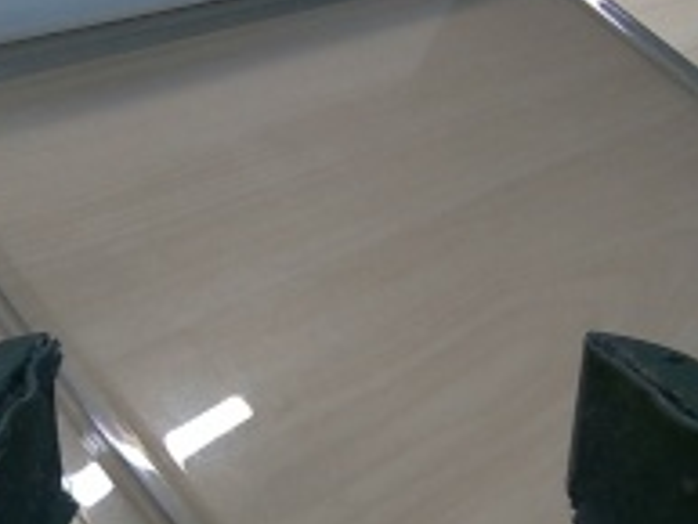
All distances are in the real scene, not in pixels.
The straight-line distance between point (468, 182) and point (598, 421) is 17.0 centimeters.
The straight-line distance between point (345, 442) and point (312, 265) is 5.2 centimeters.
The straight-line distance between point (77, 5) and point (294, 200) is 8.4 centimeters.
Of point (468, 182) and point (312, 265), the one nearer the lens is point (312, 265).
The difference in camera distance, point (117, 37) minus point (598, 421), is 14.1 centimeters.
The distance from the camera to point (77, 5) is 22.1 centimeters.
Looking at point (345, 442) and point (294, 200), what sits nearer the lens is point (345, 442).
